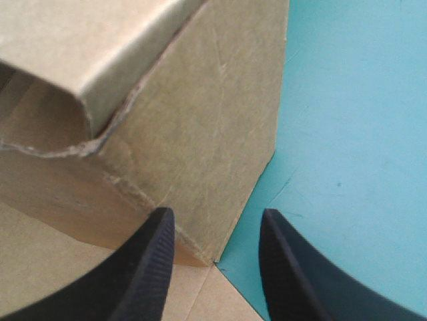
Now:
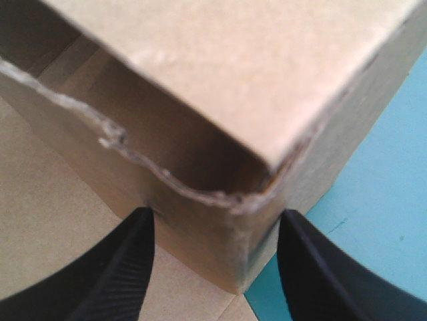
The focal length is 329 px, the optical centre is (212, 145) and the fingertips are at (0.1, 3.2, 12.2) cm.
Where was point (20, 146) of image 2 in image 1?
out of view
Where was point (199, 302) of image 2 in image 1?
[178, 284]
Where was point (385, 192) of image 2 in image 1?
[319, 148]
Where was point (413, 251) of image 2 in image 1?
[351, 193]
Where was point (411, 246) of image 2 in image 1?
[348, 189]
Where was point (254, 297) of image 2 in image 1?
[226, 266]
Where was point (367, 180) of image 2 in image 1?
[302, 142]
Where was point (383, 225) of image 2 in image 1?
[322, 176]
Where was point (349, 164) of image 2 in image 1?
[281, 131]
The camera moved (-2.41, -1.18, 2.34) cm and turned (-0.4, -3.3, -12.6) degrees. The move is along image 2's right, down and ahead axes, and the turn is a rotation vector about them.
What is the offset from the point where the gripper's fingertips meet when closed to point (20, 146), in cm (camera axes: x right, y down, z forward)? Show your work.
Match in image 1: out of view, so can't triangulate
Depth ≈ 30.0 cm
Right of the camera ≈ -17.3 cm
Down from the camera ≈ 0.2 cm
From the fingertips = (right, down, depth) - fingertips = (-17.3, 0.2, 30.0) - (0.1, 3.2, 12.2) = (-17.4, -3.0, 17.8) cm
Between the fingers? no
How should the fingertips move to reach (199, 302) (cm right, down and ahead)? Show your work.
Match in image 1: (178, 284)
Lens distortion: small
With the camera's turn undone = (178, 284) rotated by (0.4, 3.3, 12.6) degrees = (168, 272)
Shift in x = 168 - 199 = -31 px
Pixels from centre = 168 - 212 = -44 px
Depth = (focal length × move right - pixels from centre × move ahead) / shift = (329 × (-2.41) - (-44) × 2.34) / (-31) = (-792.89 - (-102.96)) / (-31) = -689.93 / (-31) = 22.3 cm
Right of the camera = (x - centre x) × depth / focal length = (199 - 212) × 22.3 / 329 = -0.9 cm
Down from the camera = (y - centre y) × depth / focal length = (302 - 145) × 22.3 / 329 = 10.6 cm
From the fingertips = (right, down, depth) - fingertips = (-0.9, 10.6, 22.3) - (0.1, 3.2, 12.2) = (-1.0, 7.4, 10.1) cm
Between the fingers? no
